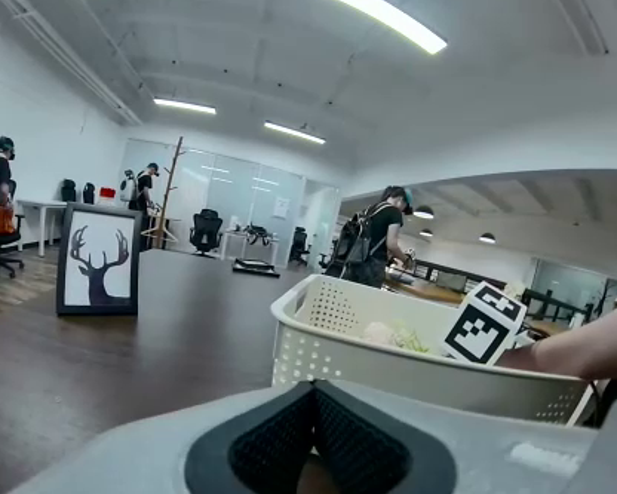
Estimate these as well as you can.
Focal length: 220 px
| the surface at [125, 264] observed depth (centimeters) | 36.7 |
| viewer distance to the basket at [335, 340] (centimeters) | 15.6 |
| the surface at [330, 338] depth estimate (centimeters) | 15.7 |
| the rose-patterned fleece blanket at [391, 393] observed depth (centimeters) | no rose-patterned fleece blanket visible |
